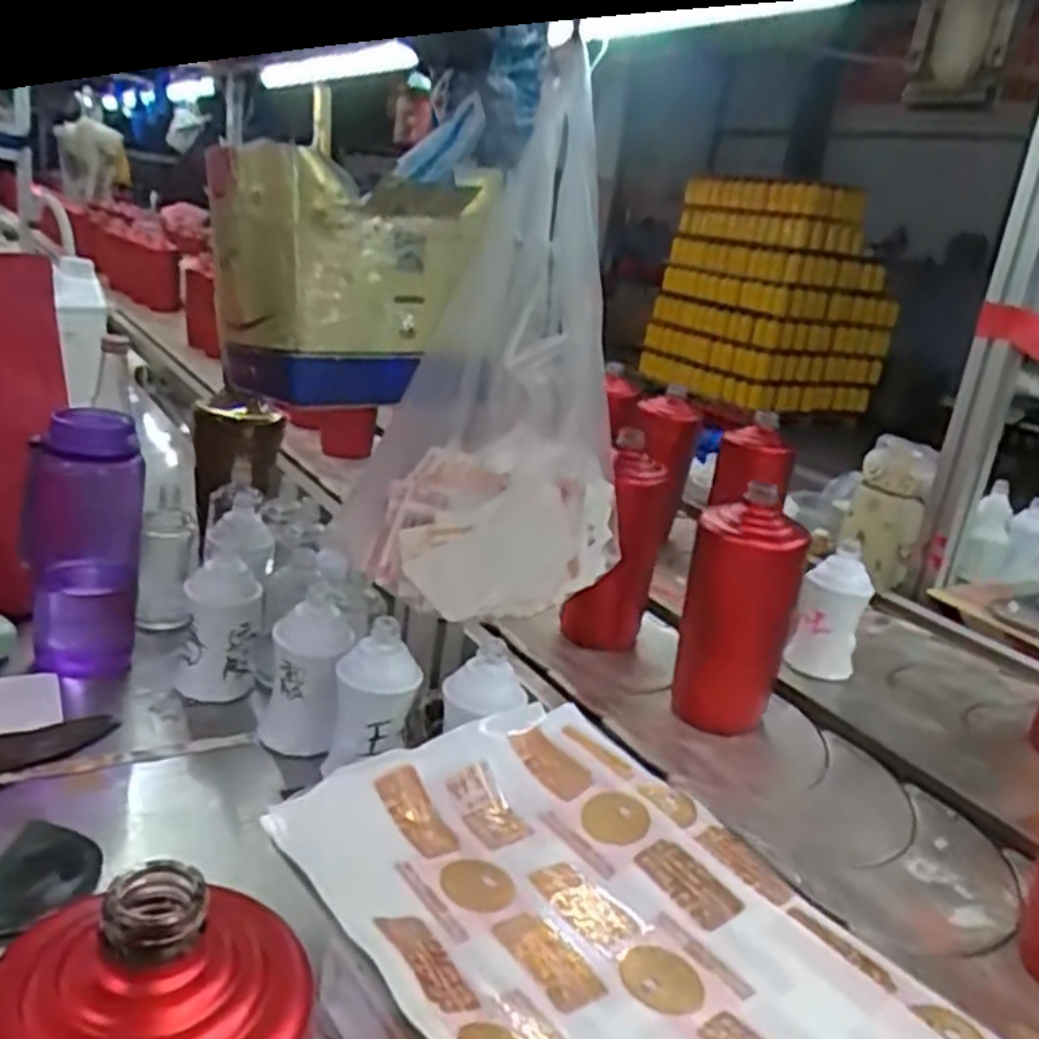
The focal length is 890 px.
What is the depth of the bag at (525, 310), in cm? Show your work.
Edges: (585, 47), (348, 561)
Physical span: about 34.9 cm
Span in pixels = sqrt((585 - 348)^2 + (561 - 47)^2) = 566 px
Distance from the camera = focal length * physical span / span in pixels = 890 * 34.9 / 566 = 54.9 cm
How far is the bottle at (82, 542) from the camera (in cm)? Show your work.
Edges: (87, 407), (72, 677)
Physical span: about 20.2 cm
Span in pixels = sqrt((87 - 72)^2 + (677 - 407)^2) = 270 px
Distance from the camera = focal length * physical span / span in pixels = 890 * 20.2 / 270 = 66.6 cm
